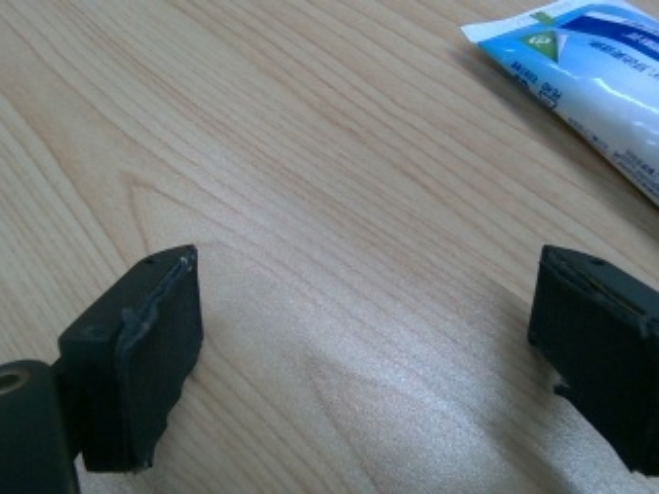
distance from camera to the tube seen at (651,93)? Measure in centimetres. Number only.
11.3
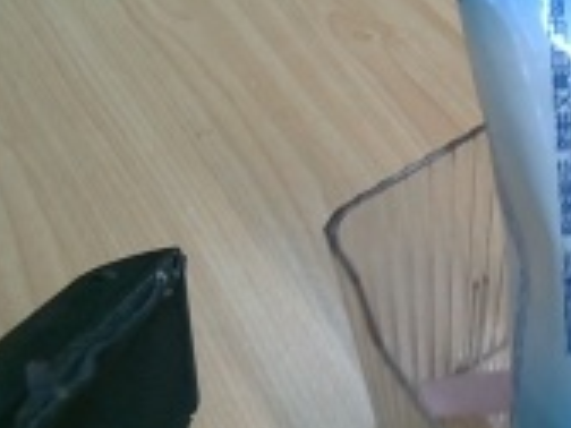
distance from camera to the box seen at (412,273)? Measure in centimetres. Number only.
18.6
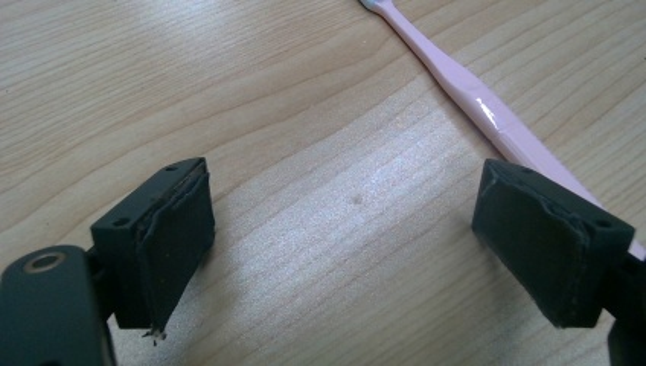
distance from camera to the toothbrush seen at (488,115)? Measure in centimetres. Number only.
12.1
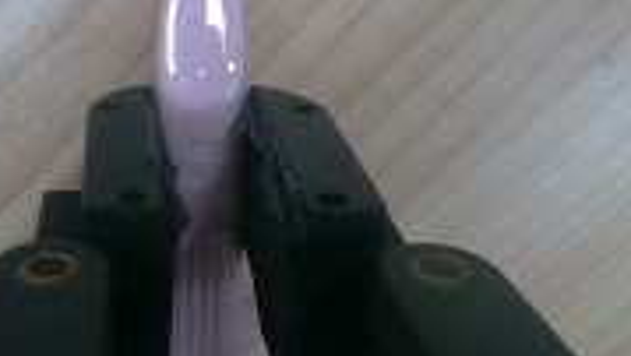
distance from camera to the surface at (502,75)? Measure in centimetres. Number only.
13.4
